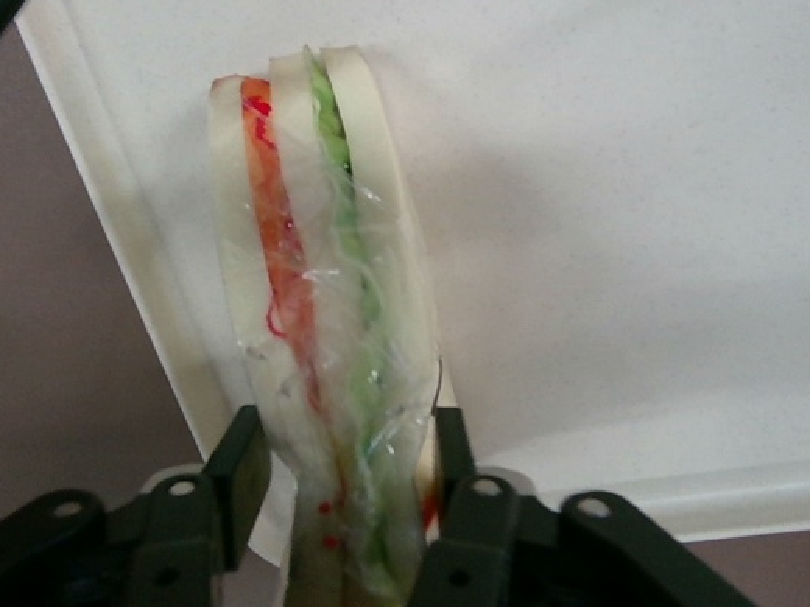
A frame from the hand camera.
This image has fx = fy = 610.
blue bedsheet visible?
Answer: no
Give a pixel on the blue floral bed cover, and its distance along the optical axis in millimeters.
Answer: No blue floral bed cover in view, so I can't say.
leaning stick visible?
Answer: no
I want to point straight at the sandwich near x=316, y=312. In my camera view, up or down? Use a full sentence.
Answer: In my own camera frame, to point at the sandwich near x=316, y=312 I have to go up.
